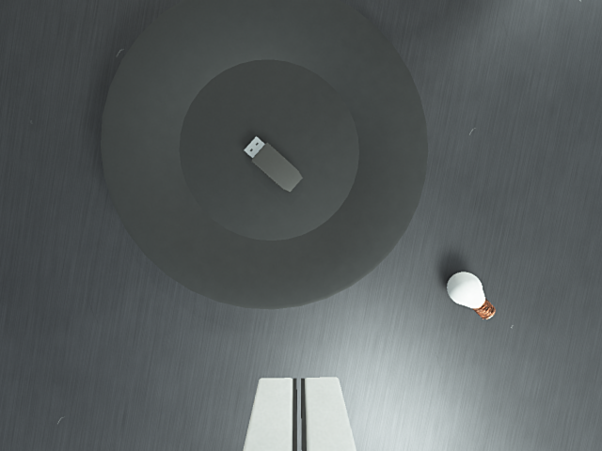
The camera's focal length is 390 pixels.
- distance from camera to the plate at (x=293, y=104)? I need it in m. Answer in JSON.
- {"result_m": 0.297}
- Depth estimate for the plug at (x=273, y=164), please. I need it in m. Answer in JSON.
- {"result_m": 0.290}
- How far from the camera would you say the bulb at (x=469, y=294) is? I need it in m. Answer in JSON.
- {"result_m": 0.300}
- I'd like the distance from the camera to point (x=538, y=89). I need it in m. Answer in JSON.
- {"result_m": 0.323}
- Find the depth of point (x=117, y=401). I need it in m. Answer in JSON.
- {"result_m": 0.300}
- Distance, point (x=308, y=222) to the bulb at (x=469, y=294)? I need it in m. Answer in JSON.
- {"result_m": 0.138}
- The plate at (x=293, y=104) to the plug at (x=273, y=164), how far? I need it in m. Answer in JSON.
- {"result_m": 0.050}
